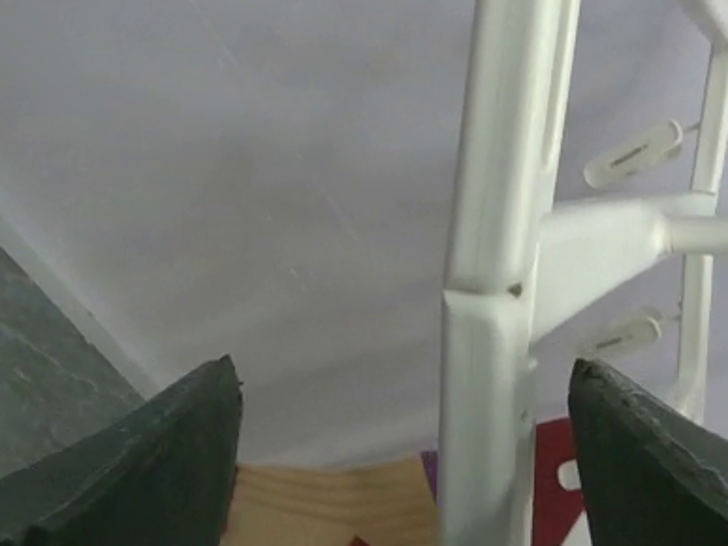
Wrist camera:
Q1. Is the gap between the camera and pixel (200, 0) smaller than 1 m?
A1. yep

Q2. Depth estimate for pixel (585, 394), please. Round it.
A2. roughly 0.13 m

